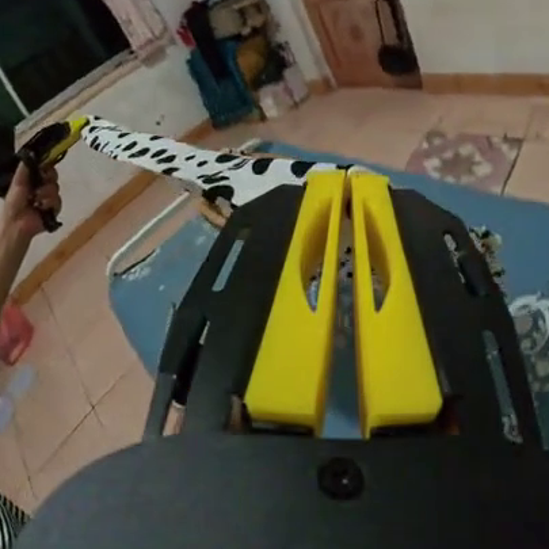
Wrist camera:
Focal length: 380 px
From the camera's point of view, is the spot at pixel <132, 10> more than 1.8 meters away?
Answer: yes
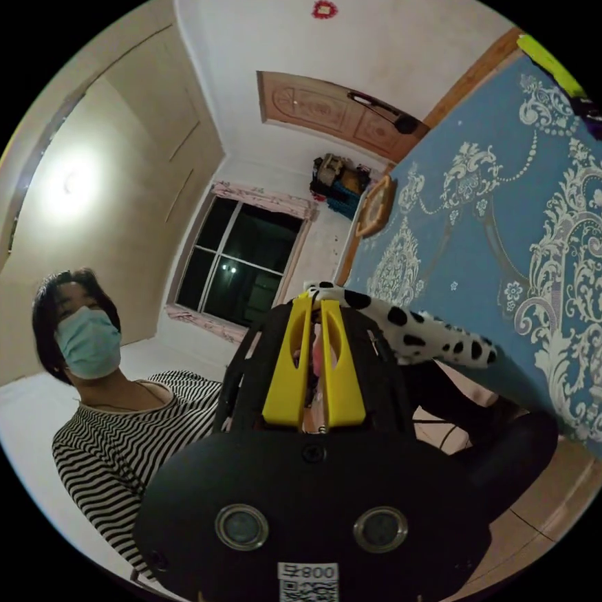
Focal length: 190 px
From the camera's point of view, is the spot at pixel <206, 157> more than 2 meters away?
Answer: yes
